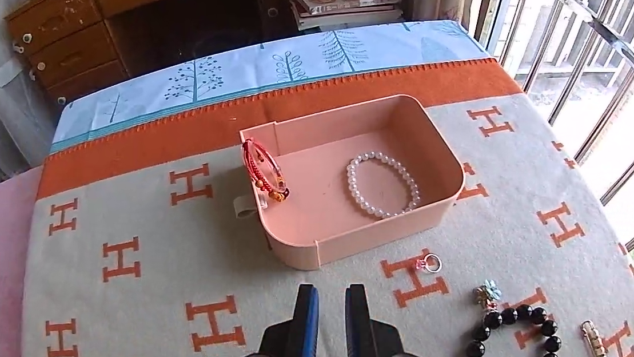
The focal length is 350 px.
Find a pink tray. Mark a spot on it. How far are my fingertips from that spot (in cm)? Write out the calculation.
Where the fingertips would meet: pixel (332, 290), depth ≈ 13.1 cm
Pink tray: pixel (302, 254), depth ≈ 26.6 cm
Forward = object depth − fingertip depth = 26.6 − 13.1 = 13.5 cm
Right of the fingertips ≈ -2.3 cm
Down from the fingertips ≈ 0.8 cm
Total distance = √(forward² + right² + down²) = √(13.5² + (-2.3)² + 0.8²) = 13.7 cm
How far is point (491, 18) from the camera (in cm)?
85.2
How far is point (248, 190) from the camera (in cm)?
34.0
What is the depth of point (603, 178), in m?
0.659
